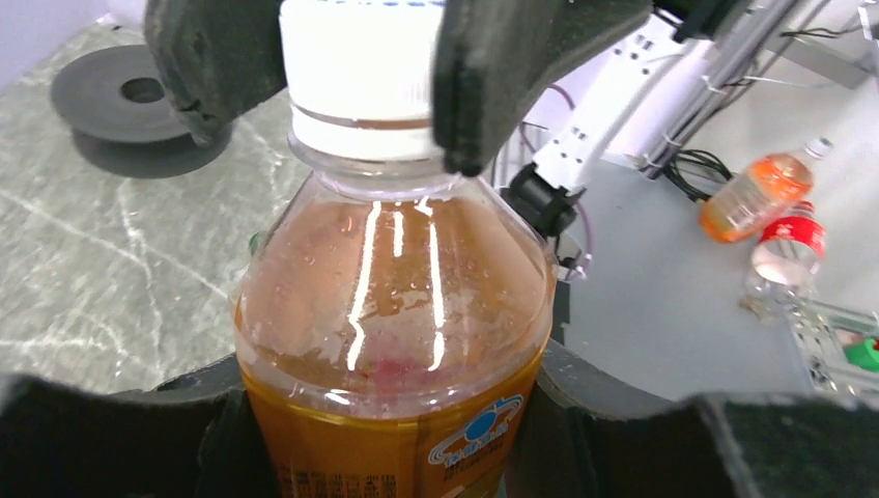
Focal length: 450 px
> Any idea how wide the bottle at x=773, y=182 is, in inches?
3.5 inches.
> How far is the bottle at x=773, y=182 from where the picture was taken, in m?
0.674 meters.
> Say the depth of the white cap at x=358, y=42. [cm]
5.4 centimeters.
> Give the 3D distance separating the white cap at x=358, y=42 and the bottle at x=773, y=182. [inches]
32.0 inches.
